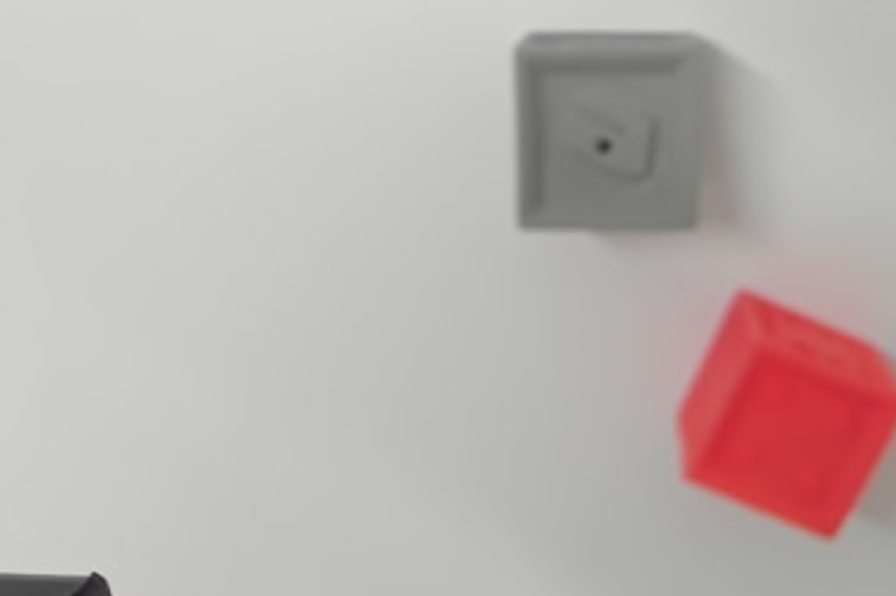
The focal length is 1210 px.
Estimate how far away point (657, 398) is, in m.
0.44
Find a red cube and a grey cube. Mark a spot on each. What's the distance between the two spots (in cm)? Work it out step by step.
Red cube: at (789, 417), depth ≈ 38.2 cm
Grey cube: at (609, 101), depth ≈ 35.6 cm
Difference in the image plane ≈ 11.1 cm
Depth difference = 38.2 − 35.6 = 2.6 cm
Distance = √(difference in the image plane² + depth difference²) = √(11.1² + 2.6²) = 11.4 cm
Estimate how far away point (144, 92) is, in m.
0.41
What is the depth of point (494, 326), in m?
0.43
